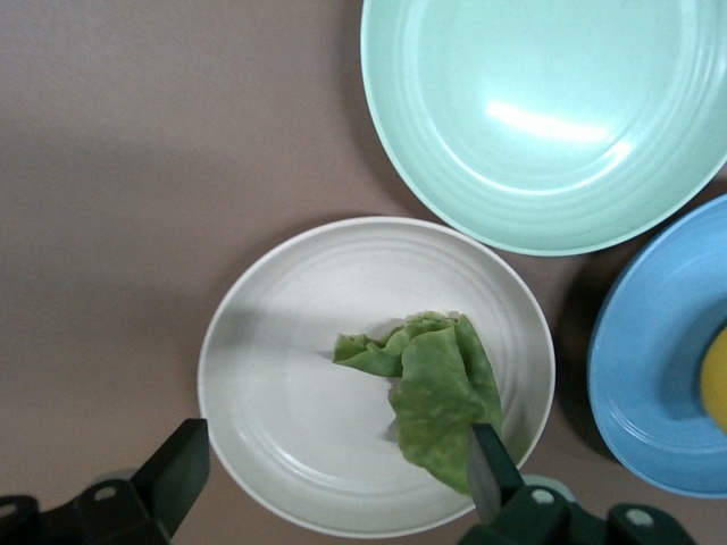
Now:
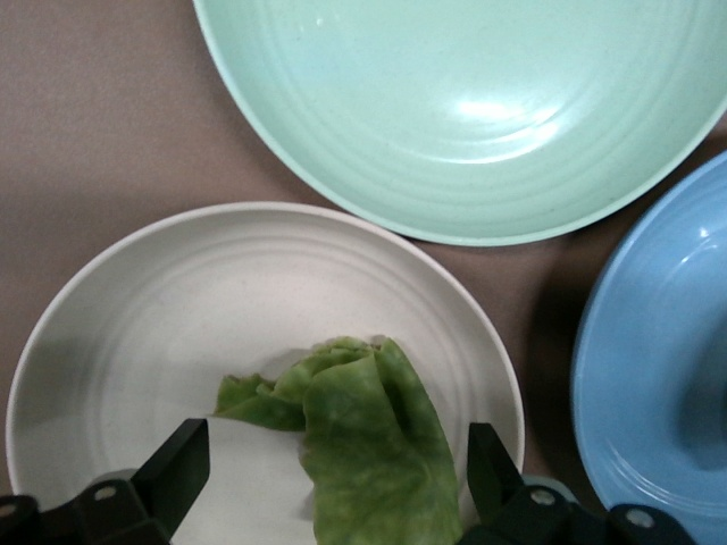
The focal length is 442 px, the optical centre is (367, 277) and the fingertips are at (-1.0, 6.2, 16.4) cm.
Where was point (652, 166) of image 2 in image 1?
[663, 205]
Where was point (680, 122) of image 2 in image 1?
[687, 175]
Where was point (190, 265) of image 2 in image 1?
[325, 254]
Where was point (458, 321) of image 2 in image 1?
[514, 305]
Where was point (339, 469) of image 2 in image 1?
[419, 405]
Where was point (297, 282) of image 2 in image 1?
[399, 270]
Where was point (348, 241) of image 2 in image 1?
[442, 244]
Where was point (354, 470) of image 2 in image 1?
[430, 406]
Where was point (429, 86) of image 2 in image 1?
[509, 135]
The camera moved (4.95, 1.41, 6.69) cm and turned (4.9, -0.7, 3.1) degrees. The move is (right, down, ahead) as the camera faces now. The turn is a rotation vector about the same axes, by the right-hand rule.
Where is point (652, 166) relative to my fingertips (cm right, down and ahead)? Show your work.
In image 1: (663, 205)
Lens distortion: small
Without the rotation = (663, 205) rotated by (-4.9, 0.7, -3.1) degrees = (664, 227)
Shift in y = 227 - 166 = 61 px
Pixels from centre = 227 - 277 = -50 px
Depth = (focal length * move down - pixels from centre * move ahead) / shift = (442 * 1.41 - (-50) * 6.69) / 61 = (623.22 - (-334.5)) / 61 = 957.72 / 61 = 15.7 cm
Right of the camera ≈ 10.3 cm
Down from the camera ≈ -4.0 cm
Offset = (right, down, depth) - fingertips = (10.3, -4.0, 15.7) - (-1.0, 6.2, 16.4) = (11.3, -10.2, -0.7) cm
Between the fingers? no
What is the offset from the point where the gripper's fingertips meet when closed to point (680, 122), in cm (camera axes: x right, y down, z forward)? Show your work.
In image 1: (687, 175)
Lens distortion: small
Without the rotation = (687, 175) rotated by (-4.9, 0.7, -3.1) degrees = (685, 196)
Shift in y = 196 - 122 = 74 px
Pixels from centre = 196 - 277 = -81 px
Depth = (focal length * move down - pixels from centre * move ahead) / shift = (442 * 1.41 - (-81) * 6.69) / 74 = (623.22 - (-541.89)) / 74 = 1165.11 / 74 = 15.7 cm
Right of the camera ≈ 11.3 cm
Down from the camera ≈ -5.6 cm
Offset = (right, down, depth) - fingertips = (11.3, -5.6, 15.7) - (-1.0, 6.2, 16.4) = (12.3, -11.8, -0.7) cm
Between the fingers? no
